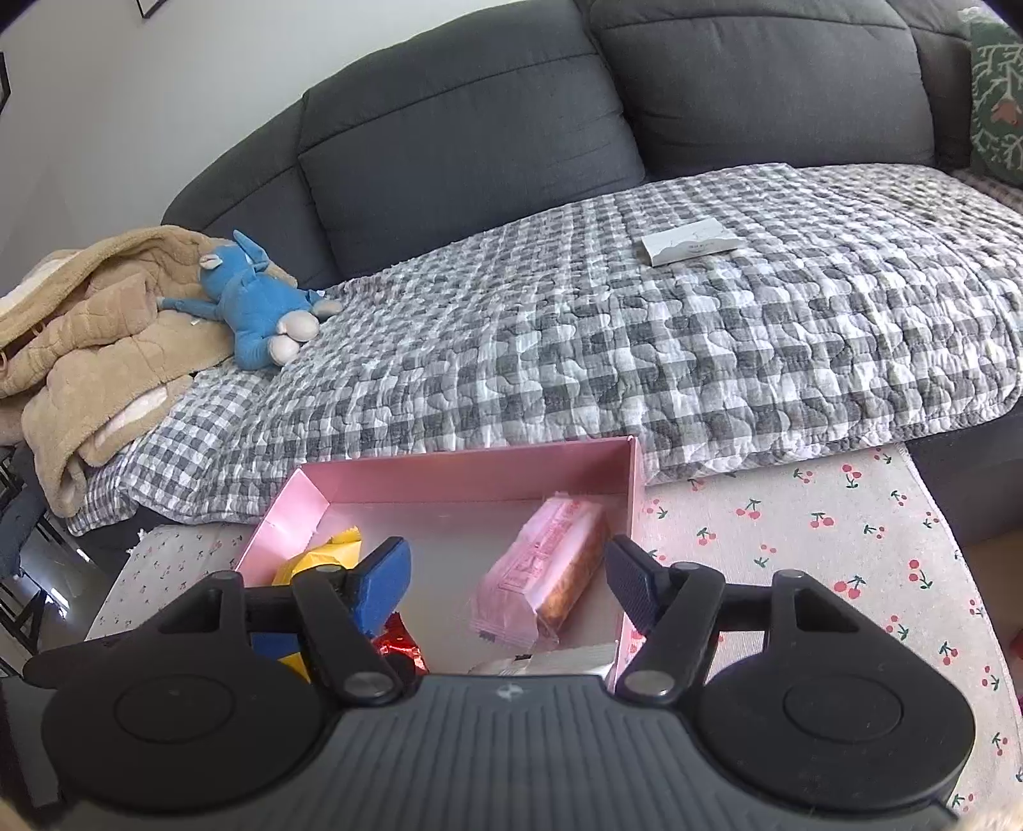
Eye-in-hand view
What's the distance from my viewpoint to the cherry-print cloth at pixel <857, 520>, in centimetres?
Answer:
Approx. 20.7 cm
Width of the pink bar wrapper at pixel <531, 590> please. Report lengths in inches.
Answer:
Approx. 1.7 in
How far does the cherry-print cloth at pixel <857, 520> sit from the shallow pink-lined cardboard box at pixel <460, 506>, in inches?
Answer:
Approx. 9.9 in
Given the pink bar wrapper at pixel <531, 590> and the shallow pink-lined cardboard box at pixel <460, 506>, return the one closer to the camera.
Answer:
The pink bar wrapper
